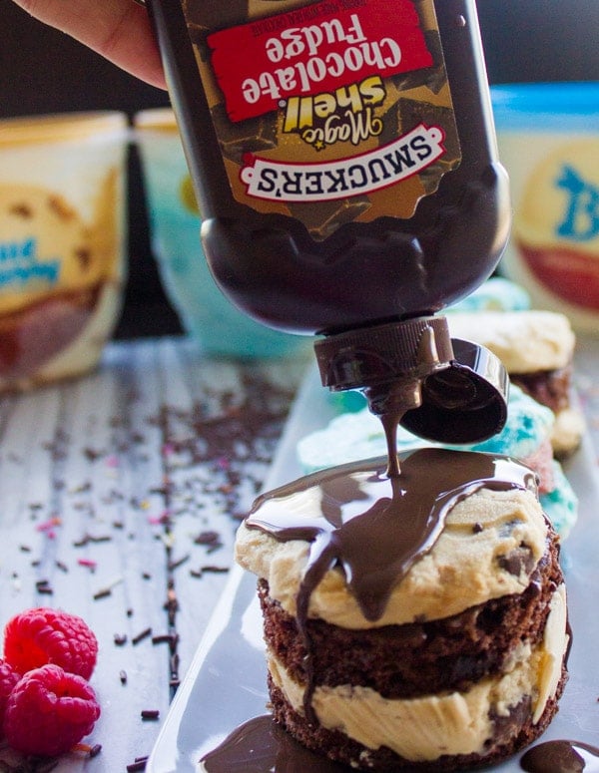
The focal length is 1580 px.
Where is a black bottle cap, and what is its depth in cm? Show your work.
Location: (424, 374)
Endpoints: (316, 342), (506, 408)
Size in pixels = √((506 - 316)² + (408 - 342)²) = 201 px
Actual size ≈ 4.7 cm
Distance from the camera = focal length × actual size / size in pixels = 1580 × 4.7 / 201 = 36.9 cm
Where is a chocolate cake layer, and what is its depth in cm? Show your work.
Location: (417, 641)
Endpoints: (283, 662), (546, 620)
Size in pixels = √((546 - 283)² + (662 - 620)²) = 266 px
Actual size ≈ 5.9 cm
Distance from the camera = focal length × actual size / size in pixels = 1580 × 5.9 / 266 = 35.0 cm
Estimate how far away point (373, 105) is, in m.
0.350
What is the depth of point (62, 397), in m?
0.637
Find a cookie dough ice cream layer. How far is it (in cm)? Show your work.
Location: (430, 578)
Endpoints: (242, 566), (544, 545)
Size in pixels = √((544 - 242)² + (566 - 545)²) = 303 px
Actual size ≈ 6.7 cm
Distance from the camera = focal length × actual size / size in pixels = 1580 × 6.7 / 303 = 34.9 cm
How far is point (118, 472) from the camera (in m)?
0.550
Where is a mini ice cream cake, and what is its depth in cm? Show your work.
Location: (507, 442)
Endpoints: (301, 438), (561, 466)
Size in pixels = √((561 - 301)² + (466 - 438)²) = 262 px
Actual size ≈ 7.4 cm
Distance from the camera = focal length × actual size / size in pixels = 1580 × 7.4 / 262 = 44.6 cm
